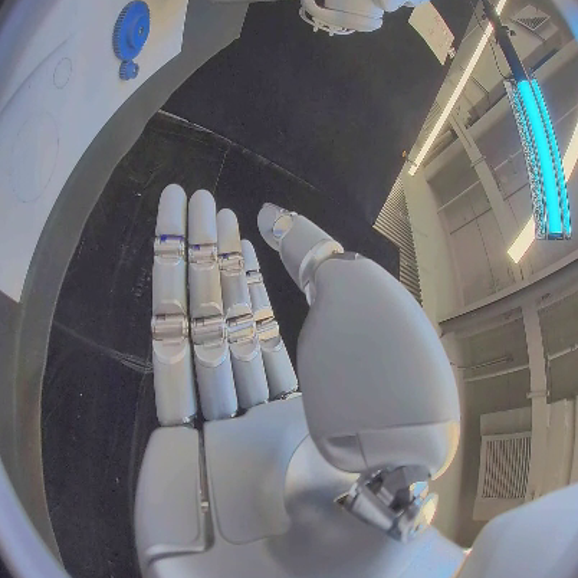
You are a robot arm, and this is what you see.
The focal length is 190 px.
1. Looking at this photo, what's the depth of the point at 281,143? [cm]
84.2 centimetres from the camera.
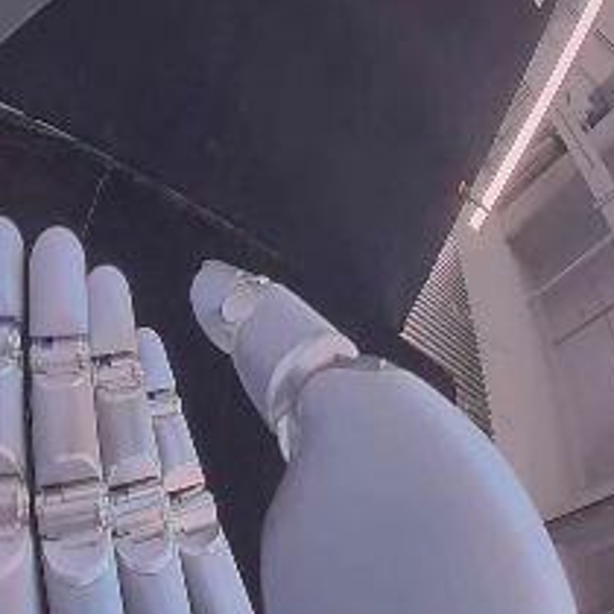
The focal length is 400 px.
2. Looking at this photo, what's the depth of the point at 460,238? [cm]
230.9 centimetres from the camera.
